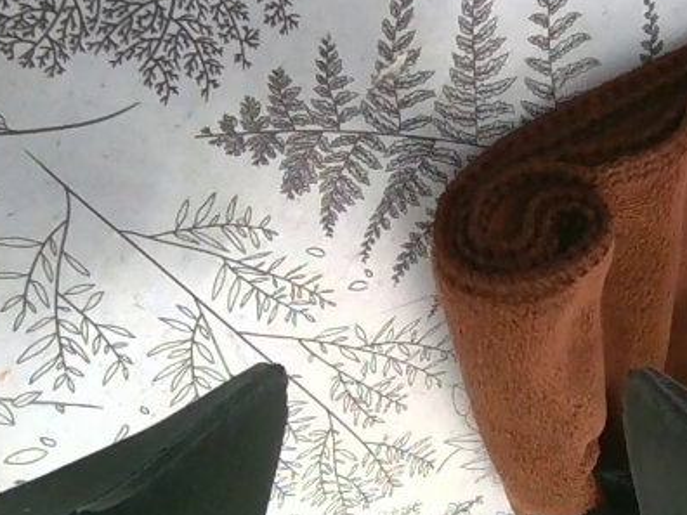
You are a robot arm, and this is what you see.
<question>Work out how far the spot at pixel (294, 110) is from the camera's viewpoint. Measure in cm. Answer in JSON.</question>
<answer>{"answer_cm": 16.5}</answer>
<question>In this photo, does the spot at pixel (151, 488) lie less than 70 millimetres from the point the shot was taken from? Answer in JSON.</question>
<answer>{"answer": false}</answer>
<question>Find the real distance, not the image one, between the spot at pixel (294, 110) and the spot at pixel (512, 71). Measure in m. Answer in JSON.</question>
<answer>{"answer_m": 0.053}</answer>
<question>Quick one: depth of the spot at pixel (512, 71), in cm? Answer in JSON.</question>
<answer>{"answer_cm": 17.6}</answer>
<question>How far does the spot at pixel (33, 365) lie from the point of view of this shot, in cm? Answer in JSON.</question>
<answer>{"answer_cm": 18.0}</answer>
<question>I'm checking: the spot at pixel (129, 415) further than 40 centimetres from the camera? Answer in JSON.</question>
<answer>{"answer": false}</answer>
